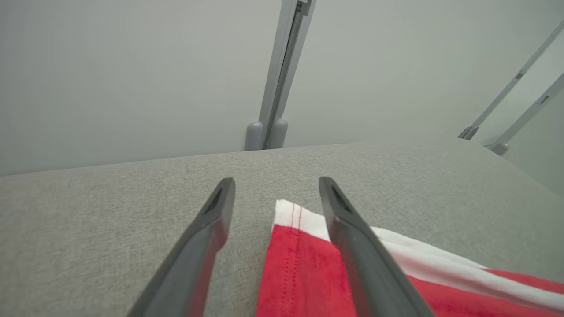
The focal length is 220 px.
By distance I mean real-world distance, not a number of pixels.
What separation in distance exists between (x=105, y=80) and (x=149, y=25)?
11.7 centimetres

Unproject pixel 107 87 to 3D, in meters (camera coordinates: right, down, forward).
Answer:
(-0.293, -0.136, 0.345)

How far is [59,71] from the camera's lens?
0.300 m

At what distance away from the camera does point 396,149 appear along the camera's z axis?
0.338 m

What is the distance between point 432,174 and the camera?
0.303 m

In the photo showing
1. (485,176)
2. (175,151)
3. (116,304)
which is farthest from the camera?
(175,151)

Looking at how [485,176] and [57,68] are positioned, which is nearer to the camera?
[57,68]

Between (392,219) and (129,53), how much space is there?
43.5cm

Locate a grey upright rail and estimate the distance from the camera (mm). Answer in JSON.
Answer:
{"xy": [276, 66], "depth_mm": 460}

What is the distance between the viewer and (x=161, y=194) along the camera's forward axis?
0.159 m

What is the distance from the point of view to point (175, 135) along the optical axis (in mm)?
461

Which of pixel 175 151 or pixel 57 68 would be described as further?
pixel 175 151

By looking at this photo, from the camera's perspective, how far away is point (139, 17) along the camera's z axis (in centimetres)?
30.2

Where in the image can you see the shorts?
(299,263)

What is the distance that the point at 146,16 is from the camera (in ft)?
0.998

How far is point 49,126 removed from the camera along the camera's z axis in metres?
0.340

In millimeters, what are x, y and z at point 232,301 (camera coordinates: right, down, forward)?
(-28, 73, 116)

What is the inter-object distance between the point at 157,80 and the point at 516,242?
0.569 metres

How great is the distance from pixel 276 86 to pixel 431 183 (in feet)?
1.206
